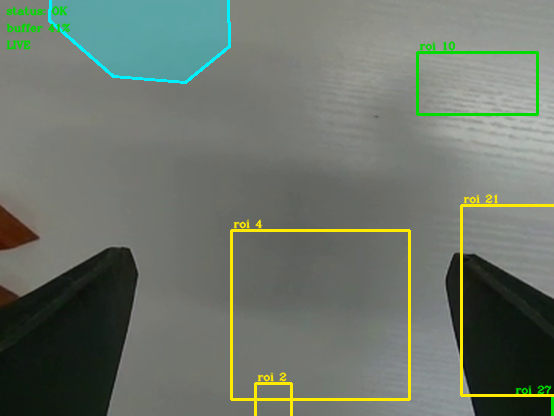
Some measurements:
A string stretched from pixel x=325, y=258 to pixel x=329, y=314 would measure 3.1 cm.
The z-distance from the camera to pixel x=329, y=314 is 32.2 cm.
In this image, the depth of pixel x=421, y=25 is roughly 28.9 cm.
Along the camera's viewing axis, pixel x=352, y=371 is 32.4 cm out.
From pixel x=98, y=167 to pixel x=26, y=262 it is 7.4 cm.
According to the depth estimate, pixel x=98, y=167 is 33.6 cm from the camera.
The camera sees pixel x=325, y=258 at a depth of 31.7 cm.
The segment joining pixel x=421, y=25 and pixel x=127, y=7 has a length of 15.5 cm.
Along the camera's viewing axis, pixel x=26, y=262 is 35.4 cm out.
